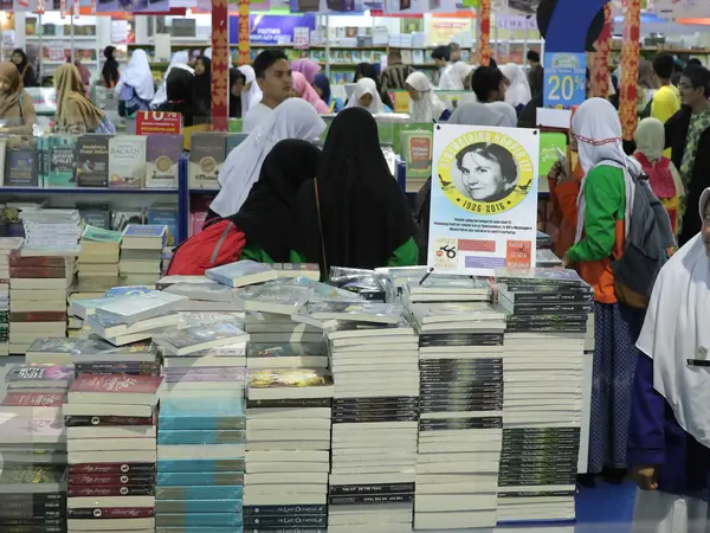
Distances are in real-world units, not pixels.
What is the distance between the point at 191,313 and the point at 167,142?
3.74 meters

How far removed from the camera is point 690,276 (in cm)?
309

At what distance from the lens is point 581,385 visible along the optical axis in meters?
3.26

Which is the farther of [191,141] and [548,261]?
[191,141]

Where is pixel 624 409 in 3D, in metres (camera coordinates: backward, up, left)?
(-4.59, -0.55, -1.04)

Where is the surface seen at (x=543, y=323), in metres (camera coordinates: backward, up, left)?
(-3.21, -0.15, -0.51)

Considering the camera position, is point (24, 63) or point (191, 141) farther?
point (24, 63)

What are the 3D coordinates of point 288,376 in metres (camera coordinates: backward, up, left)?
(-3.09, -0.28, 0.17)

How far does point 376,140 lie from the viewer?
4.49m

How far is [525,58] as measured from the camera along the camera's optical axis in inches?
722

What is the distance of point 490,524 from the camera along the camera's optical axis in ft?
10.4

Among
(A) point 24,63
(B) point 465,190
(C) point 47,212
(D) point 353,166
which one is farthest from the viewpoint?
(A) point 24,63

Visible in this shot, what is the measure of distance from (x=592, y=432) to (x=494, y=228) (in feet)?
4.20

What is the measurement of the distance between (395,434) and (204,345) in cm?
55

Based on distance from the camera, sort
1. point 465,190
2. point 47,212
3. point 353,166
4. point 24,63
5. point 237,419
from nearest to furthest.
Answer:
1. point 237,419
2. point 465,190
3. point 353,166
4. point 47,212
5. point 24,63

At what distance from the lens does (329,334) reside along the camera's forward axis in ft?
9.99

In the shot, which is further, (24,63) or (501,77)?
(24,63)

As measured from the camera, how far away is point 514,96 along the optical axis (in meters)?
14.7

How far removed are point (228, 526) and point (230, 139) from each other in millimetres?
4302

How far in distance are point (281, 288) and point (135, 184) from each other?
12.3 feet

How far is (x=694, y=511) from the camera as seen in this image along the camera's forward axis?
3.17 meters

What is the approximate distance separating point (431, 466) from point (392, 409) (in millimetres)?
190

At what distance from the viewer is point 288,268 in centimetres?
394
